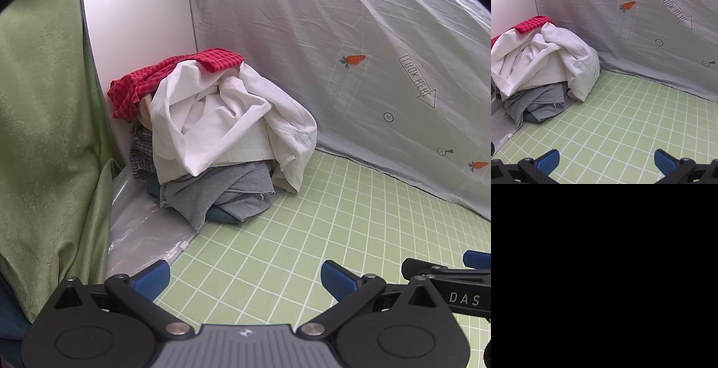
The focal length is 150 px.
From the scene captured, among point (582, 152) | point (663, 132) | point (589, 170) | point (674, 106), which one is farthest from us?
point (674, 106)

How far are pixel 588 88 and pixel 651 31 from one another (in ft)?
0.998

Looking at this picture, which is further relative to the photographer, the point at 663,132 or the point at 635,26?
the point at 635,26

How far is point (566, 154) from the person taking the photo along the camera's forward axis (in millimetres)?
306

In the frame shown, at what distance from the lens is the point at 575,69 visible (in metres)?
0.416

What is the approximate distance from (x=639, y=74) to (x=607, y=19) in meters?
0.266

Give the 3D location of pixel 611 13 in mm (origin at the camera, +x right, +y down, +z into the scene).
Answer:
(24, -312, 526)

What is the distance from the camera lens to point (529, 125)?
0.396m

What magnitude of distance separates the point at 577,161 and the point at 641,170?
14.0 centimetres

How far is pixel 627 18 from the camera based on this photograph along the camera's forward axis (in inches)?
19.87

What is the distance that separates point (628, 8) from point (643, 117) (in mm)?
389

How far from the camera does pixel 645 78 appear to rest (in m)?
0.584

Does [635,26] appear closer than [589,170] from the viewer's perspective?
No

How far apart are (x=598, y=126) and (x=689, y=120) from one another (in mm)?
266

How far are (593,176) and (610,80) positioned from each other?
0.389 meters

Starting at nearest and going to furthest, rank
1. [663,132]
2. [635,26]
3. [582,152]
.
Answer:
[582,152]
[663,132]
[635,26]

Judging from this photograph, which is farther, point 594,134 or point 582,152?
point 594,134

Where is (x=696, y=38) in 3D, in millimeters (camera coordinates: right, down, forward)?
(298, -187, 397)

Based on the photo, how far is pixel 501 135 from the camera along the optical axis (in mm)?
356

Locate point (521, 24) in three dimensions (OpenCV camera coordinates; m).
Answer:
(-0.266, -0.228, 0.389)

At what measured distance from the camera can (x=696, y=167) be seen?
0.225ft

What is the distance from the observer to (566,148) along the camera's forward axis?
0.323m

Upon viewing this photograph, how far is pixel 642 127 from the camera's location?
367 millimetres
